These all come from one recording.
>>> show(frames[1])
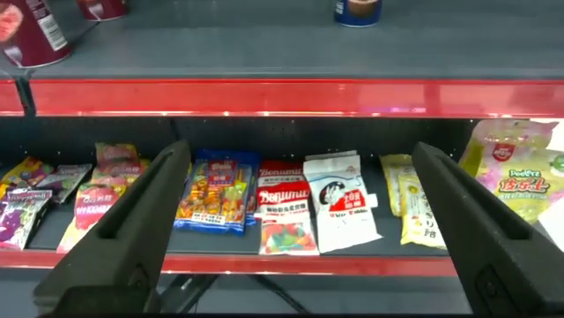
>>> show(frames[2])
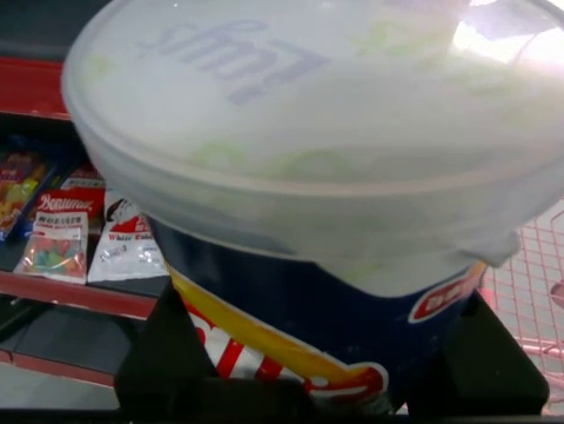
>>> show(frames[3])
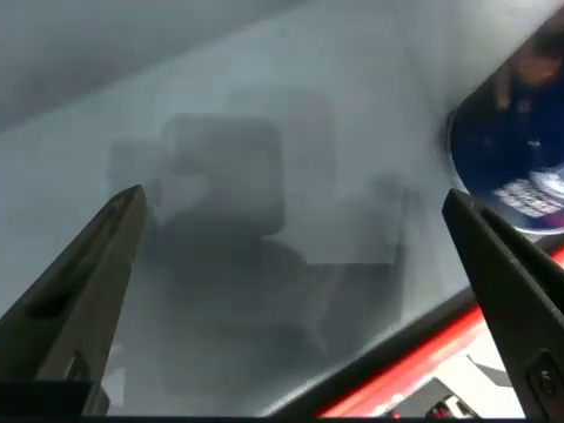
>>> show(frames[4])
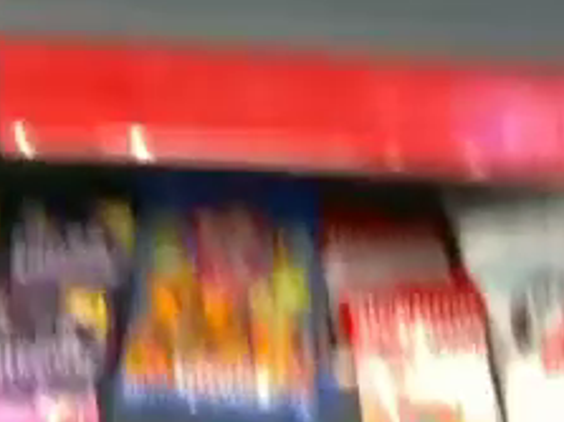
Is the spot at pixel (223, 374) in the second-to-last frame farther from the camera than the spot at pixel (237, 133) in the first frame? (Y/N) N.
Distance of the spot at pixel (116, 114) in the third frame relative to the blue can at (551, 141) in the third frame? Approximately 15.0 centimetres.
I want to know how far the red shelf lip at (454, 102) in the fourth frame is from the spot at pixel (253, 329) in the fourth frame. Approximately 38.0 centimetres.
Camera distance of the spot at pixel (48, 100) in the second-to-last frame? Approximately 15.1 centimetres.
